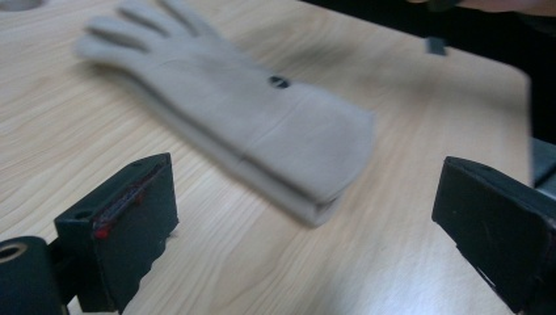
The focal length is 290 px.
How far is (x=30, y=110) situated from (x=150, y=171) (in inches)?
7.58

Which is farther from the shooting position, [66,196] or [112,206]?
[66,196]

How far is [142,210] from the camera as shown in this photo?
0.072 metres

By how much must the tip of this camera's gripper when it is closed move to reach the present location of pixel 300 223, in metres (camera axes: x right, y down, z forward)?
(0.003, 0.029, 0.045)

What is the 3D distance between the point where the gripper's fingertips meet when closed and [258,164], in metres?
0.068

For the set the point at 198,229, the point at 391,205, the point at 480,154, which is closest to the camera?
the point at 198,229

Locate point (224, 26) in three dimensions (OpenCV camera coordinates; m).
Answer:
(-0.061, -0.149, 0.323)

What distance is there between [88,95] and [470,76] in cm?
35.2

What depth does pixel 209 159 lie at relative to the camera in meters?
0.186

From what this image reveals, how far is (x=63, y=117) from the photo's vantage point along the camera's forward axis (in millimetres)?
200

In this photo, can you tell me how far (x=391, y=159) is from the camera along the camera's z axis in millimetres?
200

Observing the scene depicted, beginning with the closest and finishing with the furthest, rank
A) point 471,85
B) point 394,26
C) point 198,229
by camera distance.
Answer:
point 198,229 → point 471,85 → point 394,26

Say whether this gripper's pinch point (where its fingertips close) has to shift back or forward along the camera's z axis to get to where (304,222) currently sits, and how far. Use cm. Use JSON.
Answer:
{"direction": "forward", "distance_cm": 4.6}

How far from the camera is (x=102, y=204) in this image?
0.202 ft

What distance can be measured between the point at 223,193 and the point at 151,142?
66 mm

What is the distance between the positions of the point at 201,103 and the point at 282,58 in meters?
0.121

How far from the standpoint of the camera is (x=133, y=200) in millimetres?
68

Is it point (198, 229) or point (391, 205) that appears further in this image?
point (391, 205)

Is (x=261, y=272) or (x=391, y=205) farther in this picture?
(x=391, y=205)

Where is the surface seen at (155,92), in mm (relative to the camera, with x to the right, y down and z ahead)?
(-90, -48, 209)

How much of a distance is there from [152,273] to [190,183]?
5.5cm

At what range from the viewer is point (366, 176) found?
18.7 cm

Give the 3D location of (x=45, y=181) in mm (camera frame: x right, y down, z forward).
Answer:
(-134, 14, 162)

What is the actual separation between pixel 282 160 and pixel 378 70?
0.172 m

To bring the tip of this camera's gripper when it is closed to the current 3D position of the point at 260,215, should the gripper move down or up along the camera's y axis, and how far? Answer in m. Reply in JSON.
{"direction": "down", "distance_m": 0.025}

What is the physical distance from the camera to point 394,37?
340 mm

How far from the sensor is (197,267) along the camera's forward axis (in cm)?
13.7
